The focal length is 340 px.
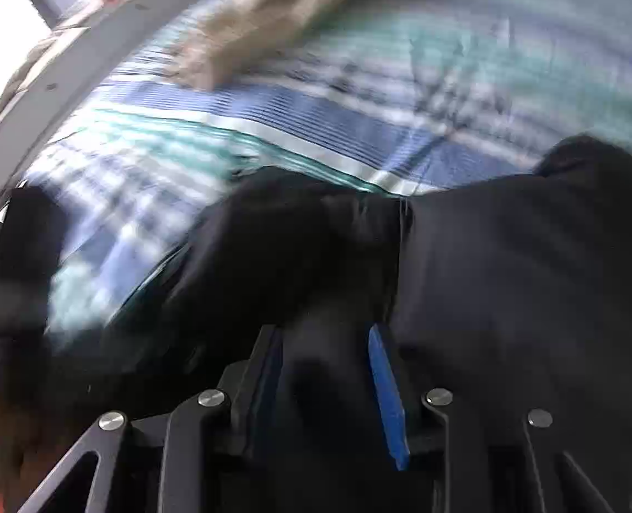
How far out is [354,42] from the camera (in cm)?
31.5

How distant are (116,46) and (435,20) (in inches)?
60.69

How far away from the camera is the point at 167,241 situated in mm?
250

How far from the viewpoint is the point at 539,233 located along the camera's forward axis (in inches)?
5.70

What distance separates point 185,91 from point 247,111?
12.6 cm

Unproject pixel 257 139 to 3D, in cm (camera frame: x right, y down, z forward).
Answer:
(-5.0, -10.0, 27.3)

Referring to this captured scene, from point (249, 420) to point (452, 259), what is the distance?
0.406 feet

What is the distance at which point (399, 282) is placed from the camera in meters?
0.165

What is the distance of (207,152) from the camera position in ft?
0.927

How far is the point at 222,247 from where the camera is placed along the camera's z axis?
169 mm

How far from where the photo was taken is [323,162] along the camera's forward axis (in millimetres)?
245

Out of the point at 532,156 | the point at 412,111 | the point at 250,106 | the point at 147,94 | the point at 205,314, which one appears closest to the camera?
the point at 205,314

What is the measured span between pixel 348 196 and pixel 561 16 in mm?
432

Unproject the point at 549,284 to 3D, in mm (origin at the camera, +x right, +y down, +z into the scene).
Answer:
(112, 14, 133)

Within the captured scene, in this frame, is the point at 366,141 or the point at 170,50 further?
the point at 170,50

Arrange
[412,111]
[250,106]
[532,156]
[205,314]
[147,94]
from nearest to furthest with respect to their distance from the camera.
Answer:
[205,314] < [532,156] < [412,111] < [250,106] < [147,94]

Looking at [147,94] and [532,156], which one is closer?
[532,156]

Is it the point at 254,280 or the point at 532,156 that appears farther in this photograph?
the point at 532,156

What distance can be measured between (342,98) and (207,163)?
0.436 feet

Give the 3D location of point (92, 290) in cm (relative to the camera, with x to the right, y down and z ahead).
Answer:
(-20.1, 3.3, 25.5)

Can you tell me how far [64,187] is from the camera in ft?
1.154

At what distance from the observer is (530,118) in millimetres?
220

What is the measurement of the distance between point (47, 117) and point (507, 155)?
1.656 m
